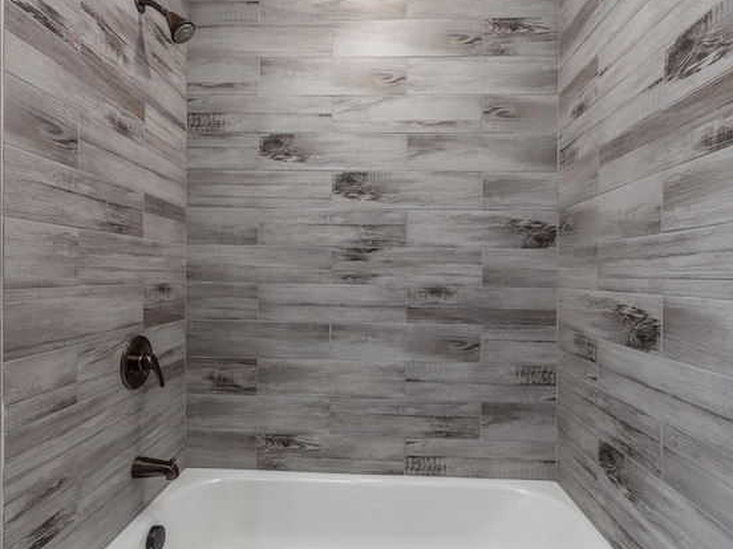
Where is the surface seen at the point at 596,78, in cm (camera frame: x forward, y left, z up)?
(141, -66, 57)

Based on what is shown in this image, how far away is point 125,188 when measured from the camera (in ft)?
4.43

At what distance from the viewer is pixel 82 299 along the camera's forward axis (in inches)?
45.1

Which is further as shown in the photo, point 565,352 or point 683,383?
point 565,352

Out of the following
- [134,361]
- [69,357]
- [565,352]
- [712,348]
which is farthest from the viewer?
[565,352]

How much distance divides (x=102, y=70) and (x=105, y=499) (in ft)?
3.65

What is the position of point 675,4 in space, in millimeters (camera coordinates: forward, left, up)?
(1010, -640, 560)

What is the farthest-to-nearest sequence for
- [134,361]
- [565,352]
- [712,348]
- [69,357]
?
[565,352], [134,361], [69,357], [712,348]

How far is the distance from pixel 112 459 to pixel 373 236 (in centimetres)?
106

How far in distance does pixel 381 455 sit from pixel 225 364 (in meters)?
0.67

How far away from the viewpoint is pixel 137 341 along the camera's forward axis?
4.62 ft

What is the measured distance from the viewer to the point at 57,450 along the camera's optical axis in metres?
1.06

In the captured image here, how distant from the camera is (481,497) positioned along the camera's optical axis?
170 centimetres

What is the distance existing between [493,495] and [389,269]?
0.87m

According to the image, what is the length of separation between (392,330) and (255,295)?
519mm

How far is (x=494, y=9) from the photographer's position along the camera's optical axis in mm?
1728

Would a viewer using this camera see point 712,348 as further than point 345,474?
No

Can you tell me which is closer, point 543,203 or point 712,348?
point 712,348

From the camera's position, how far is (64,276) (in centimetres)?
107

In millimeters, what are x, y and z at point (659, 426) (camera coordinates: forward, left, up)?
(1057, -634, -330)

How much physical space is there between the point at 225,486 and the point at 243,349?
49 cm

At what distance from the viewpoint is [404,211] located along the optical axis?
174 cm

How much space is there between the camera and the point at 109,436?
1.28 meters
